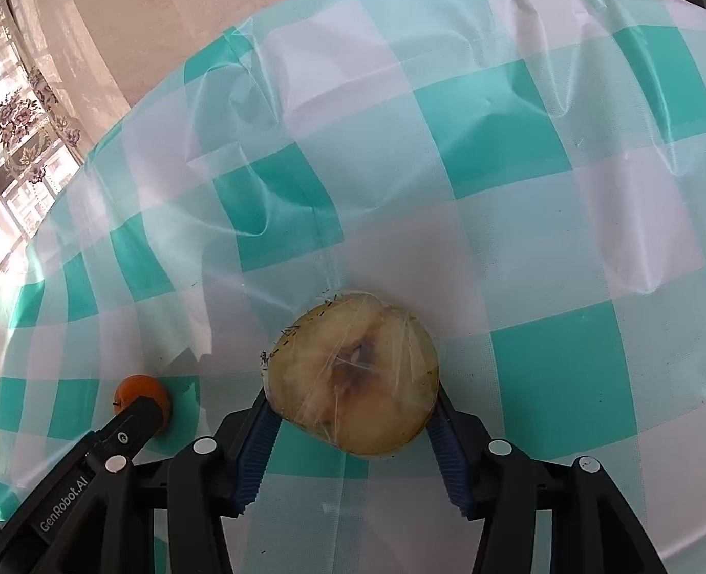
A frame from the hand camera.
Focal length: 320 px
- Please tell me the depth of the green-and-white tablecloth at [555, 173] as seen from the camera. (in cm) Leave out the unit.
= 10.8
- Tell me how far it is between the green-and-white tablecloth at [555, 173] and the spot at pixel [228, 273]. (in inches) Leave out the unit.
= 6.7
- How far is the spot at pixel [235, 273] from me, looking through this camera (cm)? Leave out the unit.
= 16.4
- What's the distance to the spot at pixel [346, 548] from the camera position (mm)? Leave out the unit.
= 93
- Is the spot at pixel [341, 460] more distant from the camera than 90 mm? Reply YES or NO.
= YES
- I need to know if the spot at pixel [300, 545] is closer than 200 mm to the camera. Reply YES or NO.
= YES
